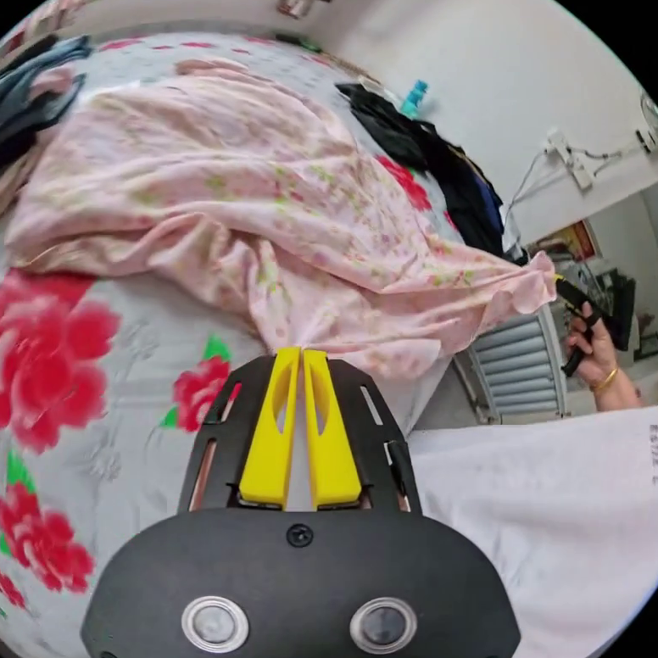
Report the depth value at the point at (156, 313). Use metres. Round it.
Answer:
The point at (156, 313) sits about 0.18m away.
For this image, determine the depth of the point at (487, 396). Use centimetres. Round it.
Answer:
The depth is 163cm.
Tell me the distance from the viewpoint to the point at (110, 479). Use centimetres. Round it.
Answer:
The point at (110, 479) sits about 12cm away.
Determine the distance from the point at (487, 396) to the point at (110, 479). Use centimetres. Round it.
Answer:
Roughly 214cm in a straight line.
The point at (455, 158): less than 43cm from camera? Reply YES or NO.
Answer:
NO.
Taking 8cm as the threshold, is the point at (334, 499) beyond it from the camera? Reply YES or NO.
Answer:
NO.
